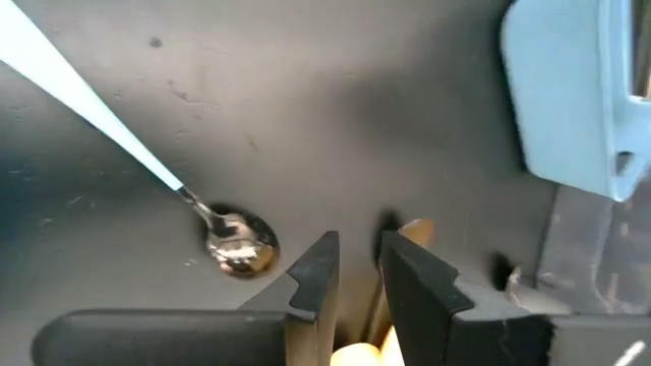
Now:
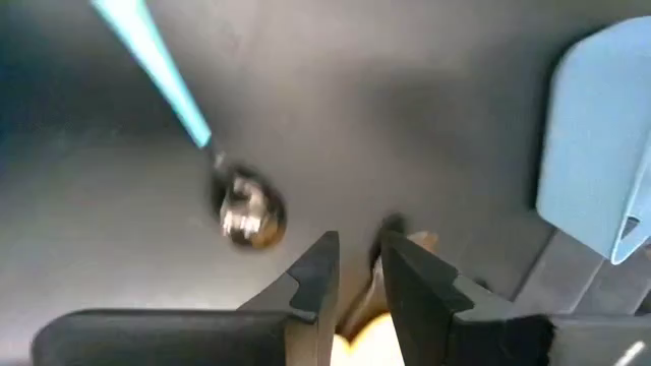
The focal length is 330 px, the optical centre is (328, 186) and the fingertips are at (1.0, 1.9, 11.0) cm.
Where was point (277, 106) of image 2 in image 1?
[238, 140]
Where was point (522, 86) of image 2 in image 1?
[473, 58]
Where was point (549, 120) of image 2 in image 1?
[510, 80]
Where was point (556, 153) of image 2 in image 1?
[526, 109]
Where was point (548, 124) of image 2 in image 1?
[510, 84]
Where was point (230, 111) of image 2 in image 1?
[195, 157]
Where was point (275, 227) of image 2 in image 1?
[270, 251]
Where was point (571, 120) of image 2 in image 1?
[528, 75]
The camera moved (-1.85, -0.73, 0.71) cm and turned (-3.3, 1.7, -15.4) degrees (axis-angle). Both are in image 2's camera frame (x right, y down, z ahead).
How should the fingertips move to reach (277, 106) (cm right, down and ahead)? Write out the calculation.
Match in image 1: (238, 140)
Lens distortion: small
With the camera's turn undone = (238, 140) rotated by (3.3, -1.7, 15.4) degrees = (245, 96)
Parallax in x = 245 − 277 = -32 px
Pixels from centre = 245 − 328 = -83 px
Depth = (focal length × move right − pixels from centre × move ahead) / parallax = (330 × (-1.85) − (-83) × 0.71) / (-32) = (-610.5 − (-58.93)) / (-32) = -551.57 / (-32) = 17.2 cm
Right of the camera = (x − centre x) × depth / focal length = (277 − 328) × 17.2 / 330 = -2.7 cm
Down from the camera = (y − centre y) × depth / focal length = (106 − 186) × 17.2 / 330 = -4.2 cm
Offset = (right, down, depth) − fingertips = (-2.7, -4.2, 17.2) − (1.0, 1.9, 11.0) = (-3.7, -6.1, 6.2) cm
Between the fingers? no
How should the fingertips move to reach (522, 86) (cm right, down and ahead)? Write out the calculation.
Match in image 1: (473, 58)
Lens distortion: small
With the camera's turn undone = (473, 58) rotated by (3.3, -1.7, 15.4) degrees = (496, 80)
Parallax in x = 496 − 522 = -26 px
Pixels from centre = 496 − 328 = 168 px
Depth = (focal length × move right − pixels from centre × move ahead) / parallax = (330 × (-1.85) − 168 × 0.71) / (-26) = (-610.5 − 119.28) / (-26) = -729.78 / (-26) = 28.1 cm
Right of the camera = (x − centre x) × depth / focal length = (522 − 328) × 28.1 / 330 = 16.5 cm
Down from the camera = (y − centre y) × depth / focal length = (86 − 186) × 28.1 / 330 = -8.5 cm
Offset = (right, down, depth) − fingertips = (16.5, -8.5, 28.1) − (1.0, 1.9, 11.0) = (15.5, -10.4, 17.1) cm
Between the fingers? no
